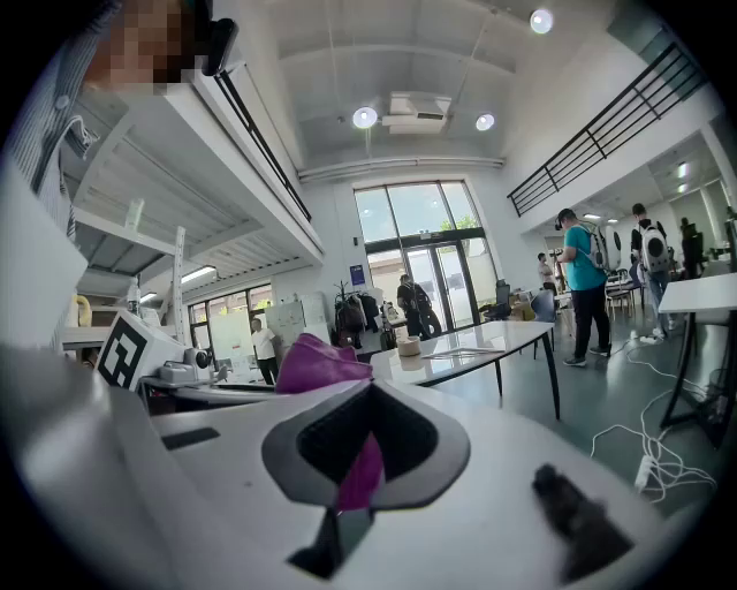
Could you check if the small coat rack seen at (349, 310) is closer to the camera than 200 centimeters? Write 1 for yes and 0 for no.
0
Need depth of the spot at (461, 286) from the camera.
~444 centimeters.
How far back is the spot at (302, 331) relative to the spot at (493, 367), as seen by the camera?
~139 centimeters.
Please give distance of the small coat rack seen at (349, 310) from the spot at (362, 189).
~367 centimeters.
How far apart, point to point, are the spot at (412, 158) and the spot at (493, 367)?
~515 centimeters.
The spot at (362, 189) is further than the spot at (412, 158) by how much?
~67 centimeters.
